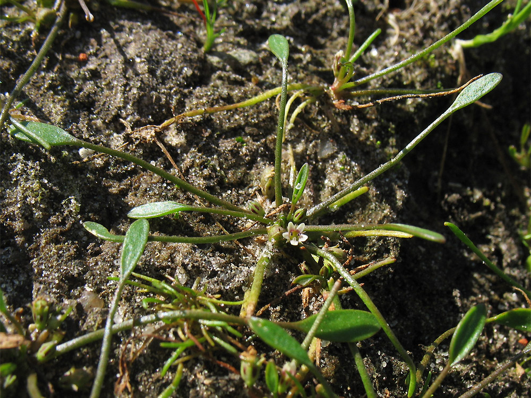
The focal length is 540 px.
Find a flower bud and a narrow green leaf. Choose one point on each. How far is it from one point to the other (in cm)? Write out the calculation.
Flower bud: pixel (250, 366), depth ~ 5.8 cm
Narrow green leaf: pixel (341, 325), depth ~ 6.3 cm
Gap in the image plane ~ 1.1 cm
Depth gap = 6.3 - 5.8 = 0.5 cm
Straight-line distance = sqrt(gap in the image plane**2 + depth gap**2) = sqrt(1.1**2 + 0.5**2) = 1.2 cm
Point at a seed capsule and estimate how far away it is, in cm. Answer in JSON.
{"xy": [267, 182], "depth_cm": 7.4}
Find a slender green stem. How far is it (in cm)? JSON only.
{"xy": [147, 320], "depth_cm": 6.1}
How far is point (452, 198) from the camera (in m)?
0.085
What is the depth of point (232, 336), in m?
0.064
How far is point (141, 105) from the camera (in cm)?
7.8
